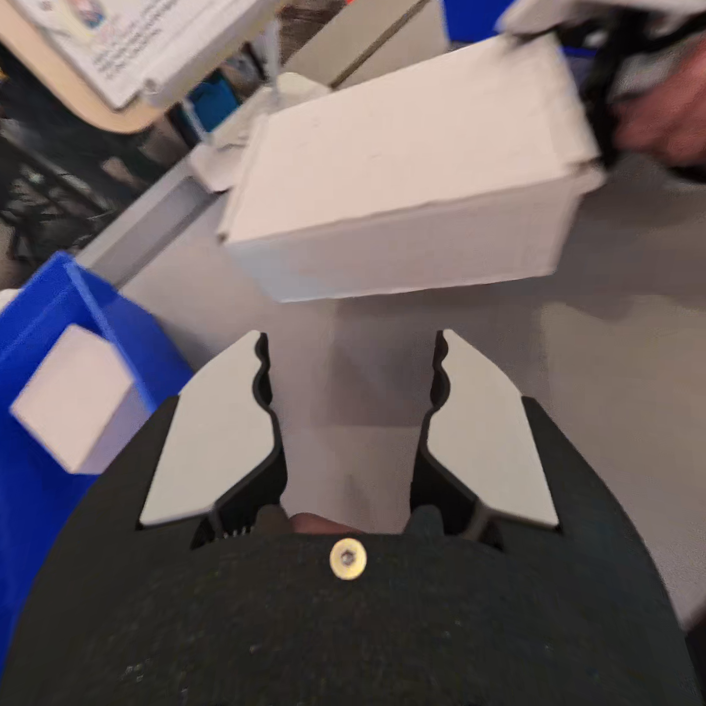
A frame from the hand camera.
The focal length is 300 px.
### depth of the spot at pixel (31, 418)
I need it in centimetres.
Estimated at 29.5 centimetres.

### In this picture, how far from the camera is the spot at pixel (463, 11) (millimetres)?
I'd say 336 millimetres.

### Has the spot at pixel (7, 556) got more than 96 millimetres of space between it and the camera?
Yes

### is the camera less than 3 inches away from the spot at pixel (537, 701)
Yes

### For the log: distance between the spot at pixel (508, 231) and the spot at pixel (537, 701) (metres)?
Estimated: 0.135 metres.

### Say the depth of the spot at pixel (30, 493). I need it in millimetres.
It's 280 millimetres away.

